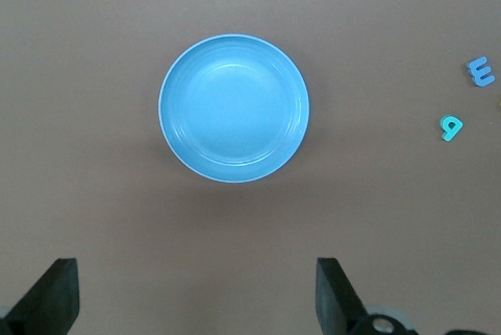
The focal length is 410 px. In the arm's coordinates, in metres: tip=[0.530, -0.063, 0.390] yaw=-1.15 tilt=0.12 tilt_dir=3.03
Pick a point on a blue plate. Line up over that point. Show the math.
Blue plate: pixel (233, 103)
Going straight down, the gripper lands at: (233, 105)
Offset right in the image ~ 0.000 m
Offset up in the image ~ 0.002 m
Image right, in the arm's axes = (cos(yaw), sin(yaw)) = (cos(-1.15), sin(-1.15)) = (0.408, -0.913)
Image up, in the arm's axes = (-sin(yaw), cos(yaw)) = (0.913, 0.408)
Move = offset right * image right + offset up * image up = 0.000 * (0.408, -0.913) + 0.002 * (0.913, 0.408) = (0.002, 0.001) m
Goal = tip + move = (0.530, -0.063) + (0.002, 0.001) = (0.532, -0.062) m
Length of the move = sqrt(0.002**2 + 0.001**2) = 0.002 m
Lined up to begin with (within 0.02 m)? 0.002 < 0.02, so yes
